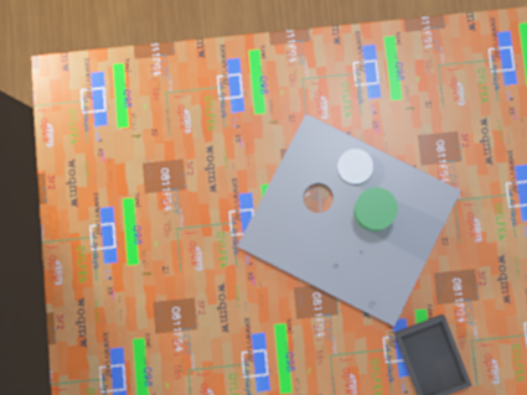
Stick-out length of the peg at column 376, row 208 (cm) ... 5.0
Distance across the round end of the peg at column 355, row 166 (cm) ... 4.4
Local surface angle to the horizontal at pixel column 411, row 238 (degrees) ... 0
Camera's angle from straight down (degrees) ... 8
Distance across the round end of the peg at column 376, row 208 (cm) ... 5.0
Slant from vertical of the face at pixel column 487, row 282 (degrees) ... 90
